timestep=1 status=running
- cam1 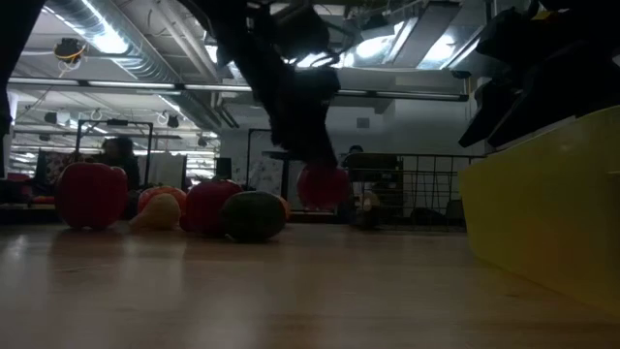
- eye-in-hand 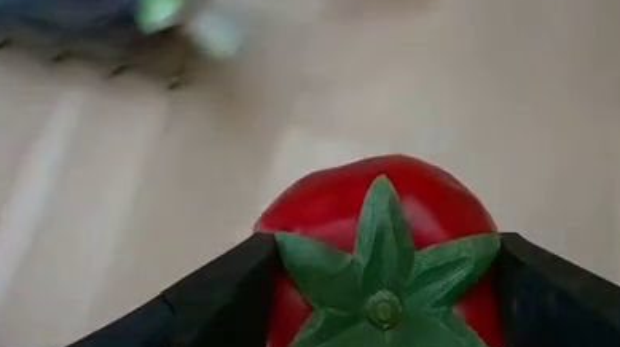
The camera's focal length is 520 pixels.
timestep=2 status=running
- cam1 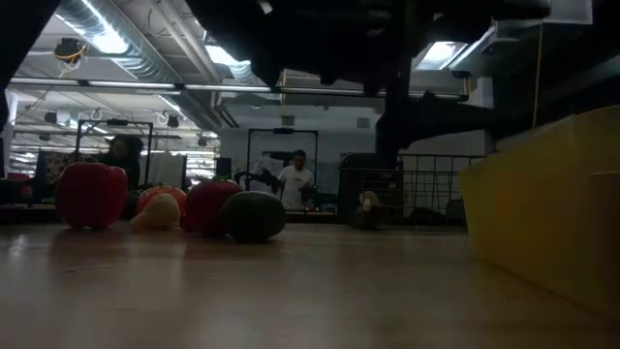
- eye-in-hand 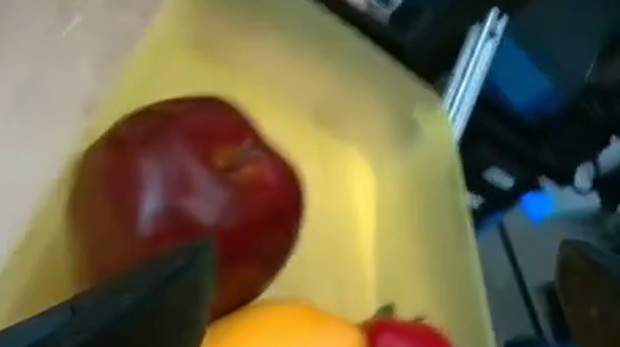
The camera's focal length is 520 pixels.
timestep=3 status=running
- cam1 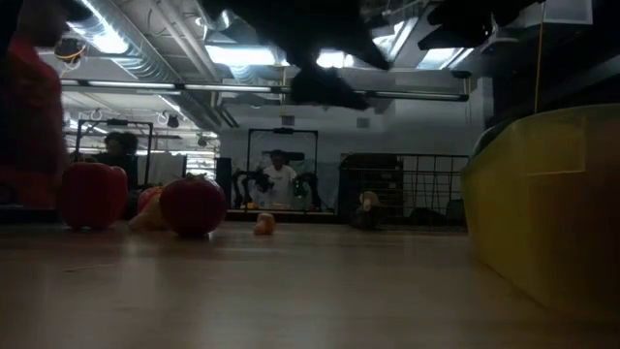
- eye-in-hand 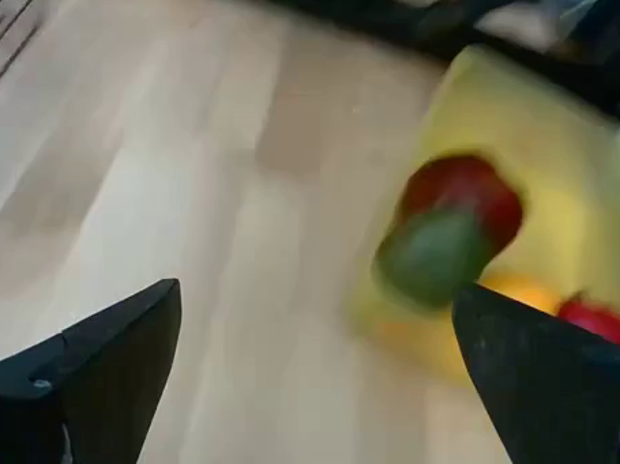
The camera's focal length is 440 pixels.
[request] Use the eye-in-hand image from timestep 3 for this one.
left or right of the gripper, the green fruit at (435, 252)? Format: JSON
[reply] {"estimate": "right"}
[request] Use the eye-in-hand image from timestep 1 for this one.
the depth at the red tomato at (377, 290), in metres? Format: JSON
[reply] {"estimate_m": 0.094}
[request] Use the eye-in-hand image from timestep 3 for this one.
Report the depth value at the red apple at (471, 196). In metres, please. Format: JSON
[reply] {"estimate_m": 0.250}
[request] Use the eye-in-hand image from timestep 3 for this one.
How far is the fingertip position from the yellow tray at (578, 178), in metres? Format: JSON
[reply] {"estimate_m": 0.382}
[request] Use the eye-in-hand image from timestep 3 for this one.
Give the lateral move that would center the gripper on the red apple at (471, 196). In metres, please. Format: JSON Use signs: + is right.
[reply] {"right_m": 0.097}
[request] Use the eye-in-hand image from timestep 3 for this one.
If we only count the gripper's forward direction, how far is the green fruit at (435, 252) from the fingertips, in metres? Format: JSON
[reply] {"estimate_m": 0.108}
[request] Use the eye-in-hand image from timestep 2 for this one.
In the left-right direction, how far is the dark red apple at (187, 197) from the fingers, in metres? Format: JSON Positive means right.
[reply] {"right_m": -0.055}
